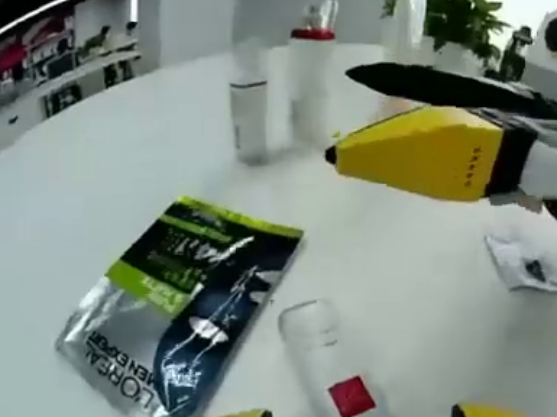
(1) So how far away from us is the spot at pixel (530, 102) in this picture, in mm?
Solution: 124 mm
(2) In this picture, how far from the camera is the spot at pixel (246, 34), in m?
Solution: 3.355 m
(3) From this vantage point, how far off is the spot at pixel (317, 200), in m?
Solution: 0.254 m
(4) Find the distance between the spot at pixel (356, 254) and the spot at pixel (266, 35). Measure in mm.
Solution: 3591 mm
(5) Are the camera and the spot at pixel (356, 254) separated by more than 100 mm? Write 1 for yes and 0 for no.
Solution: 1
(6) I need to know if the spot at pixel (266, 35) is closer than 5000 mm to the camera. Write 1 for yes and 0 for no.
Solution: 1
